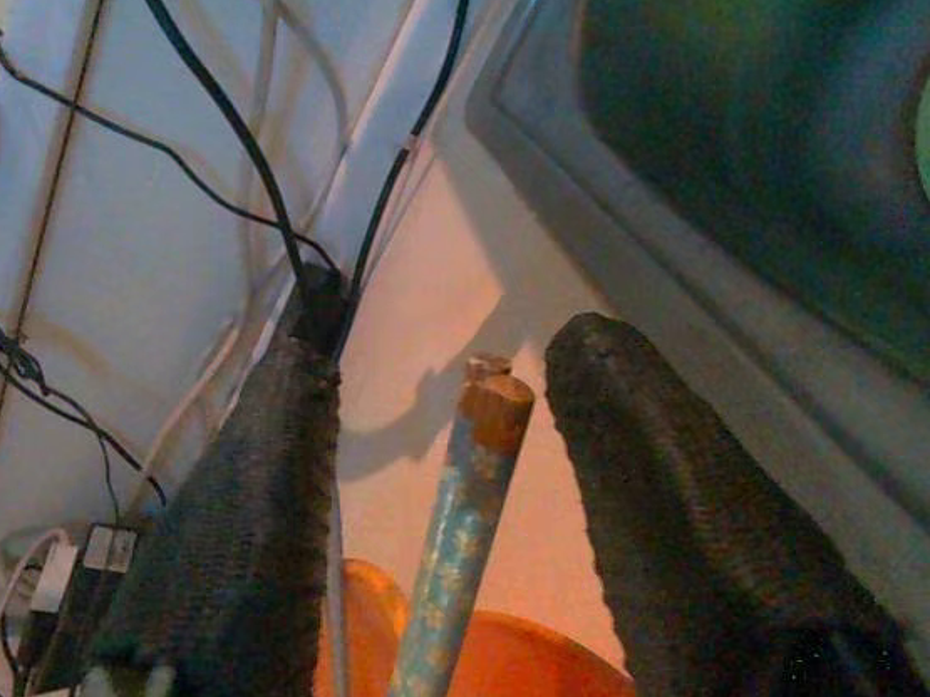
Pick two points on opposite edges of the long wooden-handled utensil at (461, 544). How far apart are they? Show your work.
Real size ≈ 1.0 cm
Endpoints: (427, 536), (490, 552)
Size in pixels = sqrt((490 - 427)^2 + (552 - 536)^2) = 65 px
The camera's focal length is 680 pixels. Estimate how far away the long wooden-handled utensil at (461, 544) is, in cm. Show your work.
Distance from the camera = focal length * real size / size in pixels = 680 * 1.0 / 65 = 10.5 cm
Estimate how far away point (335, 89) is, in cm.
41.2
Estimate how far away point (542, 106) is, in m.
0.296
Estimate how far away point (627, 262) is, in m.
0.208
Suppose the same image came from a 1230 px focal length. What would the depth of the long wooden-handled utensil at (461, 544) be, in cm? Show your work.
Distance from the camera = focal length * real size / size in pixels = 1230 * 1.0 / 65 = 18.9 cm
